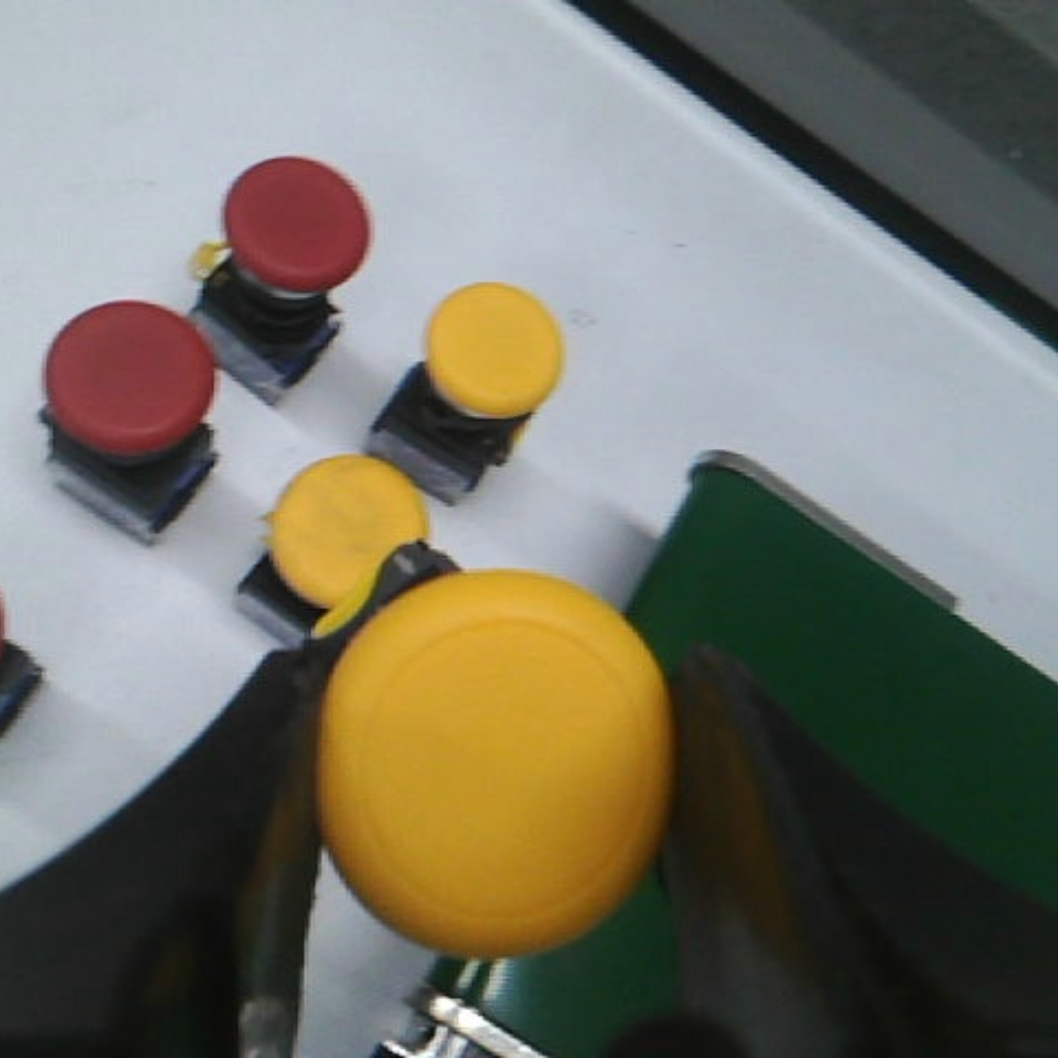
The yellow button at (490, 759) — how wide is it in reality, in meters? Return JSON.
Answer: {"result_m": 0.037}
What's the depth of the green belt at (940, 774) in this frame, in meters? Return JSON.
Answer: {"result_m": 0.284}
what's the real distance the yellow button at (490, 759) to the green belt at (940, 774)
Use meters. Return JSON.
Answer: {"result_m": 0.215}
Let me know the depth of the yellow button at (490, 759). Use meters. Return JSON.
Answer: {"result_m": 0.109}
